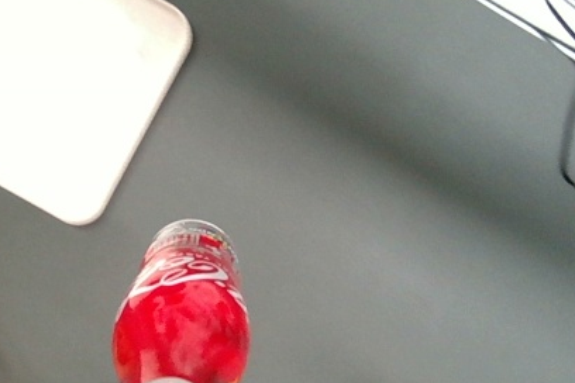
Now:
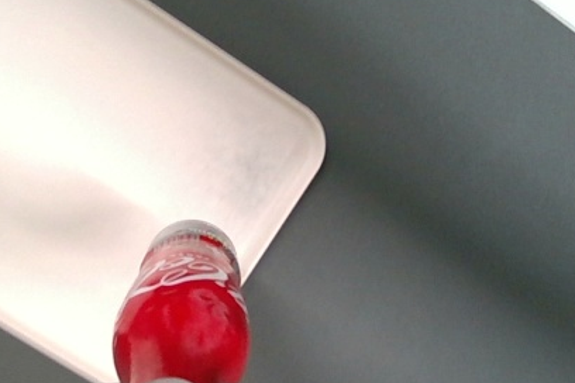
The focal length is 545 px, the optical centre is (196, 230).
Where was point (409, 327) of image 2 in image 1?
[269, 162]
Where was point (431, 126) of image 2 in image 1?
[270, 12]
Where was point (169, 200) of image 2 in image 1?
[87, 82]
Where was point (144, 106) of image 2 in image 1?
[64, 17]
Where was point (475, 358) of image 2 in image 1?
[322, 183]
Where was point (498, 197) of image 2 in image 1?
[326, 61]
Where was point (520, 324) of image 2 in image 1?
[354, 156]
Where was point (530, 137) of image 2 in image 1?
[347, 14]
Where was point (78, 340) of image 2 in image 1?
[33, 185]
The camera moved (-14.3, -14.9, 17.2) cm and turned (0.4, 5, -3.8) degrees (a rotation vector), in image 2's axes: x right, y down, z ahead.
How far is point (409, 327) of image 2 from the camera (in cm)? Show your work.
In image 1: (269, 162)
Lens distortion: small
Without the rotation = (269, 162) rotated by (-0.4, -5, 3.8) degrees = (225, 170)
Shift in x = 225 - 409 = -184 px
Pixels from centre = 225 - 196 = 29 px
Depth = (focal length * move right - pixels from centre * move ahead) / shift = (545 * (-14.3) - 29 * 17.2) / (-184) = (-7793.5 - 498.8) / (-184) = -8292.3 / (-184) = 45.1 cm
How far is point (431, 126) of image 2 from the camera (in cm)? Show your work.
In image 1: (270, 12)
Lens distortion: small
Without the rotation = (270, 12) rotated by (-0.4, -5, 3.8) degrees = (236, 22)
Shift in x = 236 - 431 = -195 px
Pixels from centre = 236 - 196 = 40 px
Depth = (focal length * move right - pixels from centre * move ahead) / shift = (545 * (-14.3) - 40 * 17.2) / (-195) = (-7793.5 - 688) / (-195) = -8481.5 / (-195) = 43.5 cm
